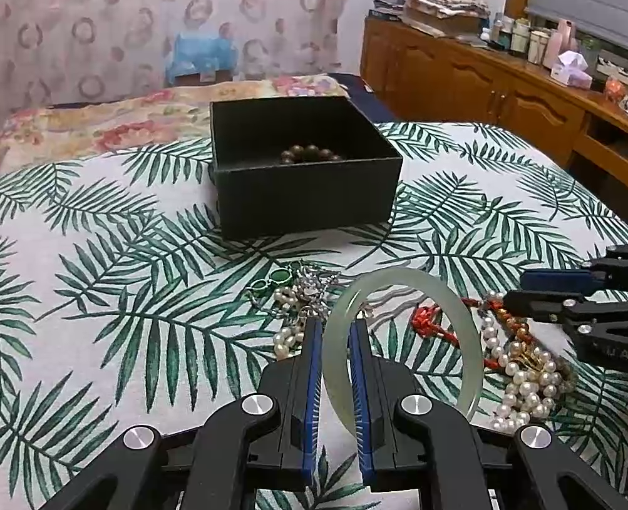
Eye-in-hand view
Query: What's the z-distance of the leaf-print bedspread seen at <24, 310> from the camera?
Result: The camera is 0.200 m from the leaf-print bedspread seen at <24, 310>.
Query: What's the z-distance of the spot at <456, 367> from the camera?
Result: The camera is 0.199 m from the spot at <456, 367>.
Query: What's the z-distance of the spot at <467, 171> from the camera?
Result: The camera is 0.369 m from the spot at <467, 171>.
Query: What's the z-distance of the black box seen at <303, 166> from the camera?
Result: The camera is 0.239 m from the black box seen at <303, 166>.
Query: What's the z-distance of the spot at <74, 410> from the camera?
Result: The camera is 0.160 m from the spot at <74, 410>.
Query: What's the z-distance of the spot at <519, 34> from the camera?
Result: The camera is 1.408 m from the spot at <519, 34>.
